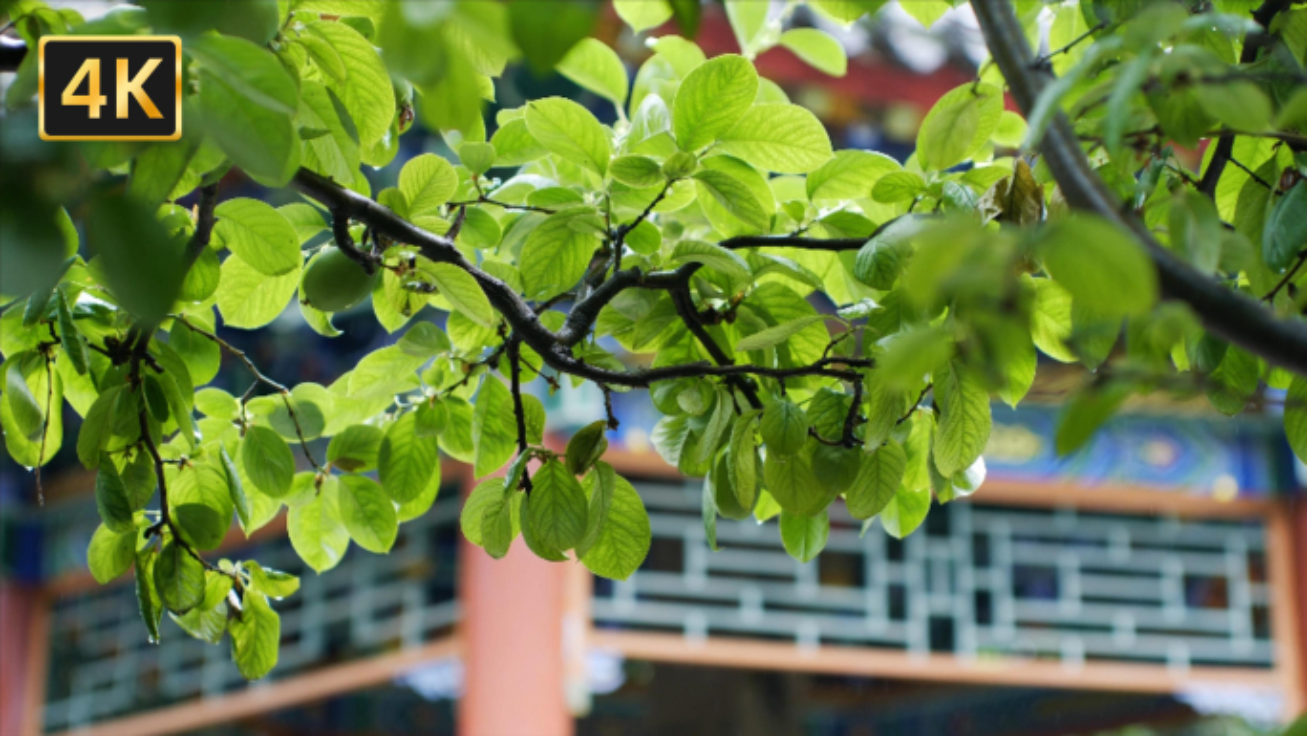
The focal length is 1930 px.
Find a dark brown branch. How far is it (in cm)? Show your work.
Position in the image: (518, 306)
Opposite edges: (293, 180), (843, 375)
Size in pixels = √((843 - 293)² + (375 - 180)²) = 584 px
Actual size ≈ 34.9 cm
Depth = focal length × actual size / size in pixels = 1930 × 34.9 / 584 = 115.3 cm
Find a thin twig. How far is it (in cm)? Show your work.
Position in the image: (518, 404)
Opposite edges: (511, 337), (528, 492)
Size in pixels = √((528 - 511)² + (492 - 337)²) = 156 px
Actual size ≈ 9.6 cm
Depth = focal length × actual size / size in pixels = 1930 × 9.6 / 156 = 118.8 cm
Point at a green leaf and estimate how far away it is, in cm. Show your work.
Position in the image: (249, 106)
Opposite edges: (214, 37), (283, 182)
Size in pixels = √((283 - 214)² + (182 - 37)²) = 161 px
Actual size ≈ 7.6 cm
Depth = focal length × actual size / size in pixels = 1930 × 7.6 / 161 = 91.1 cm
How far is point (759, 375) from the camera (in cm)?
123.6
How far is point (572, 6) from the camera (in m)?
0.800
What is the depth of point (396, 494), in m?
1.321
